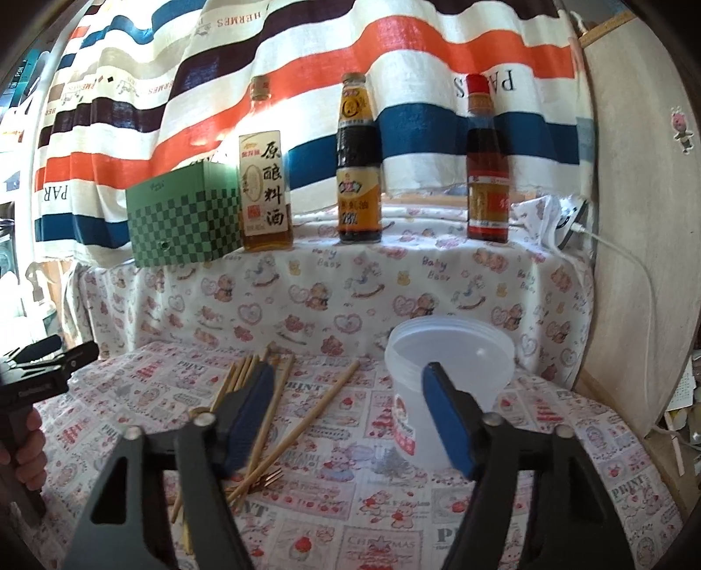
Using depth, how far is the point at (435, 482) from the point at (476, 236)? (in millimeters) around 298 millimeters
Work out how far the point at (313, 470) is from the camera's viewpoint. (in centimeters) around 18.3 centimeters
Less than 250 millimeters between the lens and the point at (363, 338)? nope
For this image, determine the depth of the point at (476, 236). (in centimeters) around 32.7 centimeters
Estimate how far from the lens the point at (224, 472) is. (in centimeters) around 5.7 centimeters
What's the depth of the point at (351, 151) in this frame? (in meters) around 0.301 meters
